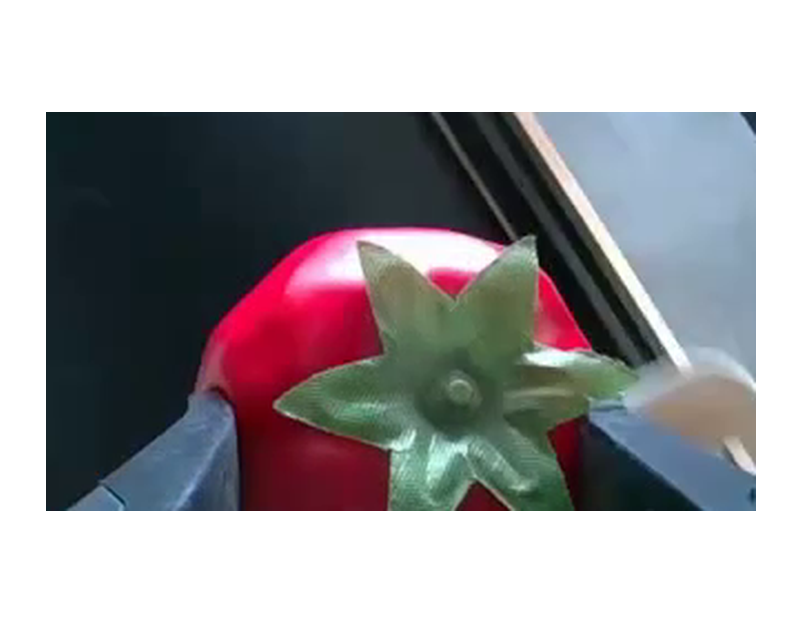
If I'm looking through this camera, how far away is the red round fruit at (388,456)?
~3.9 in
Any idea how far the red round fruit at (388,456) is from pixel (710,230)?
~63.0 in
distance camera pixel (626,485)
~3.4 in
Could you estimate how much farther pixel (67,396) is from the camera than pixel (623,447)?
~6.0 in
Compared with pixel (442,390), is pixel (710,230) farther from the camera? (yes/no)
yes
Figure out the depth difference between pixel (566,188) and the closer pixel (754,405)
~2.9 in
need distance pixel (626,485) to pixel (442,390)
~1.1 in
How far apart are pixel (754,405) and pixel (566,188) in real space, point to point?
~4.7 in
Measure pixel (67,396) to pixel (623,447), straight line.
~8.2 in
